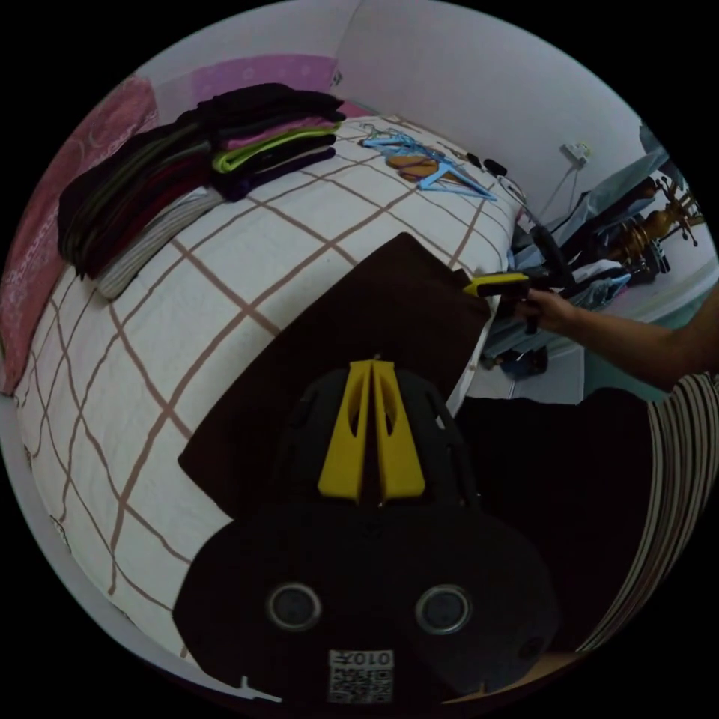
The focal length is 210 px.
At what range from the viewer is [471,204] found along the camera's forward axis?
0.627m

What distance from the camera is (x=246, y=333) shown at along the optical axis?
0.311m

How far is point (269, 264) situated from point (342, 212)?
241 mm

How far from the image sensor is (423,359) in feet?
1.203

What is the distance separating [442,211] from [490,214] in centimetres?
32.0

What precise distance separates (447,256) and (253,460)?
60.4cm

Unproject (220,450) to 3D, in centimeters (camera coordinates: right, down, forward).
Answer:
(-19.9, 11.6, 24.0)

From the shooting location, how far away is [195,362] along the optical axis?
11.02 inches

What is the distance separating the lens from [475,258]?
0.510 m

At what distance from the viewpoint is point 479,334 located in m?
0.423

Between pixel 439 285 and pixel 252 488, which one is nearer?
pixel 252 488

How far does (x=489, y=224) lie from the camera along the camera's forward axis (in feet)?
1.991

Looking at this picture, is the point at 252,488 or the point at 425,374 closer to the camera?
the point at 252,488

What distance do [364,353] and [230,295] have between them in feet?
0.867

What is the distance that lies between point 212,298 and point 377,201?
49.1cm

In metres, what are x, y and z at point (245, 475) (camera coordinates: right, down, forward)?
(-0.163, 0.148, 0.240)

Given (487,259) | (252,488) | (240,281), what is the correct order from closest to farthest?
(252,488), (240,281), (487,259)

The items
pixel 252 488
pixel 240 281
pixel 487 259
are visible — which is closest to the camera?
pixel 252 488

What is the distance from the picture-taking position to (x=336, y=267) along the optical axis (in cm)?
38.9

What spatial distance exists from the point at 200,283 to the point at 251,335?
0.171 meters

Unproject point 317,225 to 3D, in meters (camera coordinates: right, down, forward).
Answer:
(-0.103, -0.321, 0.408)

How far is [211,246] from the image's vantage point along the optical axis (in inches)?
13.23

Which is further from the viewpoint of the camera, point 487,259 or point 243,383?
point 487,259
